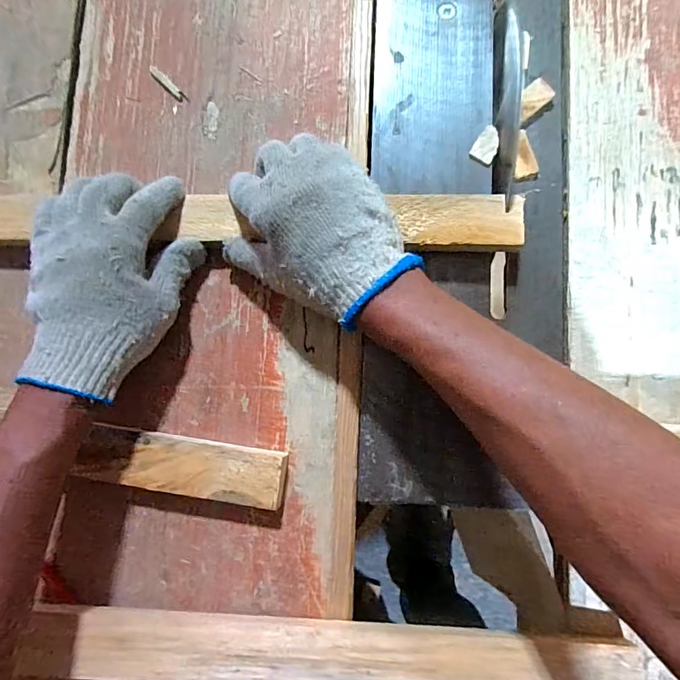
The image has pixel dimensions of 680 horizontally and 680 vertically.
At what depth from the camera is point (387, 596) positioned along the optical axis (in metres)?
1.05

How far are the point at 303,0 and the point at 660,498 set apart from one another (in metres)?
0.44

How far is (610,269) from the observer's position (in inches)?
13.28

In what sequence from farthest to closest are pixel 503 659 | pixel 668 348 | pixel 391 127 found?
1. pixel 391 127
2. pixel 668 348
3. pixel 503 659

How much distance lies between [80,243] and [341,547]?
27.8cm

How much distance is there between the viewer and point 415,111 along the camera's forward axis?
14.41 inches

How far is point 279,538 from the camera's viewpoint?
33.2 centimetres

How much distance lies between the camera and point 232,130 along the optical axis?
37.8 cm

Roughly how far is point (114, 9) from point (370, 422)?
1.402 feet

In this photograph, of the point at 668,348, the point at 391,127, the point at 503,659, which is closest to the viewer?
the point at 503,659

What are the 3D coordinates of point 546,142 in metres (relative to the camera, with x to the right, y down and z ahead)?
(0.164, -0.157, 0.358)

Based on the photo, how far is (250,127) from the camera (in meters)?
0.38

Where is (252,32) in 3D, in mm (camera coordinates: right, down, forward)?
(-75, -263, 386)

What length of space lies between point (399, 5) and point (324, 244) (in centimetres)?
24.3

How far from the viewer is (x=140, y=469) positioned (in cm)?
33.1

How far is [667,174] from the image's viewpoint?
1.115 feet

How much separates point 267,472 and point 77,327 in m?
0.16

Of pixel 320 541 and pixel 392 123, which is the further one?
pixel 392 123

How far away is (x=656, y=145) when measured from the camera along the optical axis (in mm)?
344

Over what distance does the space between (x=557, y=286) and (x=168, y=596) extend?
374mm

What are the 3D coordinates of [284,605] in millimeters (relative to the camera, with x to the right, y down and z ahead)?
(-40, 192, 326)

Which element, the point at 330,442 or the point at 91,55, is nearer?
the point at 330,442

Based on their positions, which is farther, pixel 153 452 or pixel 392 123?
pixel 392 123
